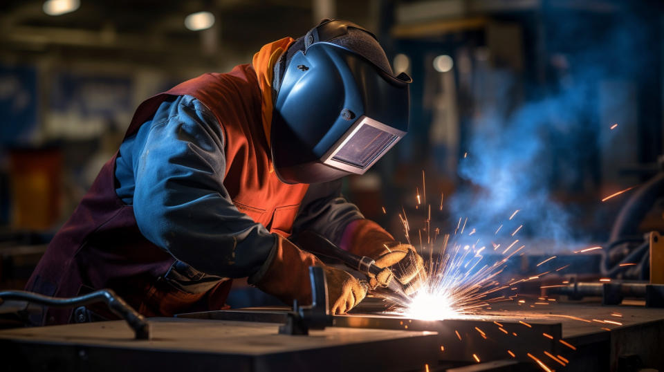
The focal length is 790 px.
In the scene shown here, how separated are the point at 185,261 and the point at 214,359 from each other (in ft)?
1.81

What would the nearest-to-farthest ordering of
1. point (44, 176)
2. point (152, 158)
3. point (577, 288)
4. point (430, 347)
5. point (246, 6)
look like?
point (430, 347), point (152, 158), point (577, 288), point (44, 176), point (246, 6)

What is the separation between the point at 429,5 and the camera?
6543 mm

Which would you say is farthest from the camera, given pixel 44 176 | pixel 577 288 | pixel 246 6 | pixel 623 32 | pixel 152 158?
pixel 246 6

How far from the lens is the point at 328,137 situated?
1.83 m

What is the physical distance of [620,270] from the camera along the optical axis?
2508mm

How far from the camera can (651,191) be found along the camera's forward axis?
2791 mm

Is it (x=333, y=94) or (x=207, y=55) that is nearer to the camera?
(x=333, y=94)

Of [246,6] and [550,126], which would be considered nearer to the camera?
[550,126]

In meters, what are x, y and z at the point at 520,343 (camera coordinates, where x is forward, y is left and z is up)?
(1.39, -0.33, -0.28)

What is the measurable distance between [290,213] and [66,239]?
0.60m

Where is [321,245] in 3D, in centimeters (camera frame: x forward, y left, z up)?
(217, 3, -16)

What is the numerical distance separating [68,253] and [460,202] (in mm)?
4370

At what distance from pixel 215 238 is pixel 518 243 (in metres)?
2.33

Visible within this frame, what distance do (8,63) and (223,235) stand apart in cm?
1053

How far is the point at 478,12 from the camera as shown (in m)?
6.18

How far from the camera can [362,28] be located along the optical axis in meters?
1.95

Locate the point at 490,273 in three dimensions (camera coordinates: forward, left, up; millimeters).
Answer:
(2293, -461, -255)

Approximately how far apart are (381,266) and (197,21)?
9.67 meters

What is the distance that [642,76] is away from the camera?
4.24m

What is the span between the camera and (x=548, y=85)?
203 inches

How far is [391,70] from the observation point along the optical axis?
186 centimetres

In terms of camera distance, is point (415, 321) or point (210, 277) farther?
point (210, 277)
